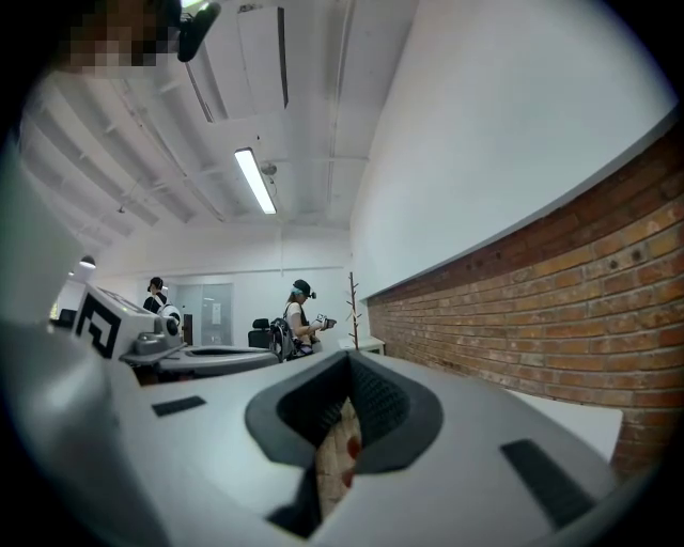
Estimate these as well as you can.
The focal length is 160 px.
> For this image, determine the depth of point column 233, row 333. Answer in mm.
2627 mm from the camera.
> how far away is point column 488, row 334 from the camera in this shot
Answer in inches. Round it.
That's 24 in.
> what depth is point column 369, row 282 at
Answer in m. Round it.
Point column 369, row 282 sits about 2.19 m away.
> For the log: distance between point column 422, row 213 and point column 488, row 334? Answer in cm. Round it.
Roughly 78 cm.
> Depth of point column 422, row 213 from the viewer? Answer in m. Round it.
That's 0.92 m.
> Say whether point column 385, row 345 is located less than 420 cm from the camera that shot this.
Yep
